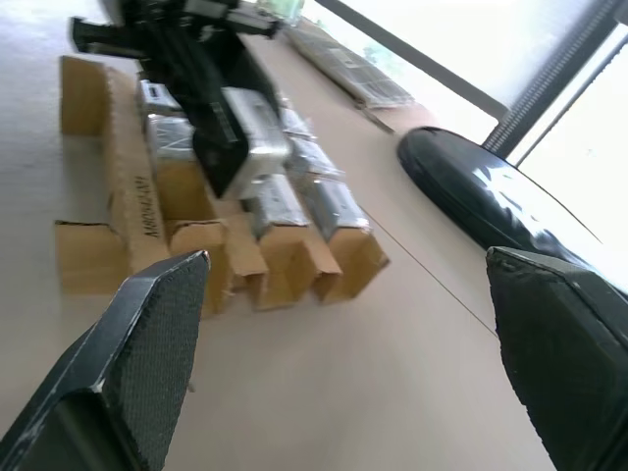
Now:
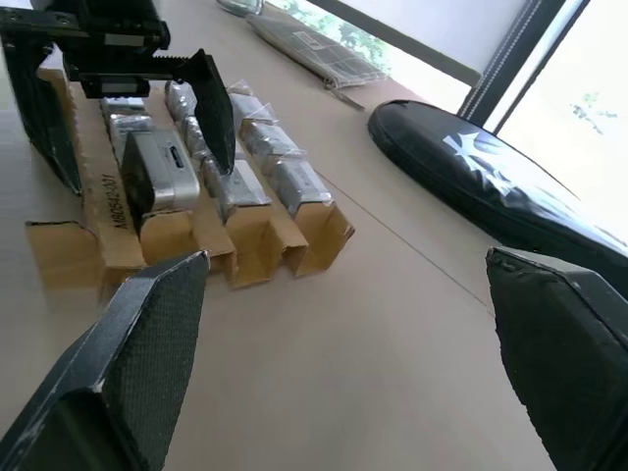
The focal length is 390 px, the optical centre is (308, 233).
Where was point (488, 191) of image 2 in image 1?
[517, 230]
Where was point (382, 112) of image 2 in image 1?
[413, 138]
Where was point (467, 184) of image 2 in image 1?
[496, 221]
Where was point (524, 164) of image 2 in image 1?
[553, 205]
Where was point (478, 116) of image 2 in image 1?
[504, 150]
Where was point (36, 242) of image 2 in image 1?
[63, 242]
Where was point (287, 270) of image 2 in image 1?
[314, 295]
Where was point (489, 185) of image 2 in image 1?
[519, 225]
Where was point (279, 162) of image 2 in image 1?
[316, 181]
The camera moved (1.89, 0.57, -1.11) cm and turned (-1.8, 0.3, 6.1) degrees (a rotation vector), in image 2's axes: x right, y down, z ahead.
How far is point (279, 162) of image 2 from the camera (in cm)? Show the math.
In image 1: (316, 181)
Lens distortion: small
With the camera's turn undone = (316, 181) rotated by (1.8, -0.3, -6.1) degrees = (308, 168)
Parallax in x = 308 - 279 = 29 px
Pixels from centre = 308 - 308 = 0 px
Depth = (focal length * move right - pixels from centre * move ahead) / parallax = (390 * 1.89 - 0 * (-1.11)) / 29 = (737.1 - 0) / 29 = 737.1 / 29 = 25.4 cm
